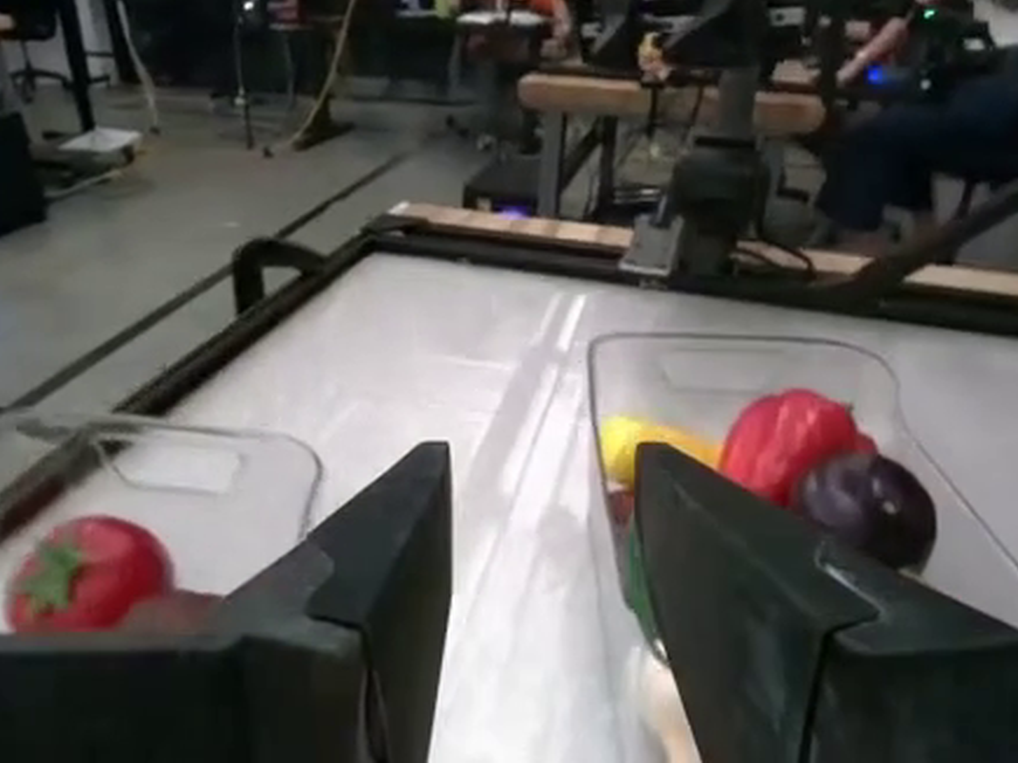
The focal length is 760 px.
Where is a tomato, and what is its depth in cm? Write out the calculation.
Position in the image: (99, 567)
Opposite edges: (17, 573), (172, 573)
Size in pixels = 172 - 17 = 155 px
True size ~ 6.8 cm
Distance from the camera = focal length * true size / size in pixels = 760 * 6.8 / 155 = 33.3 cm
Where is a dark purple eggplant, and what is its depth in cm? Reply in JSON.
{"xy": [857, 497], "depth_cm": 34.1}
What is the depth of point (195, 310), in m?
2.47
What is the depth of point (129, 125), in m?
4.32
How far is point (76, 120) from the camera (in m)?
4.02
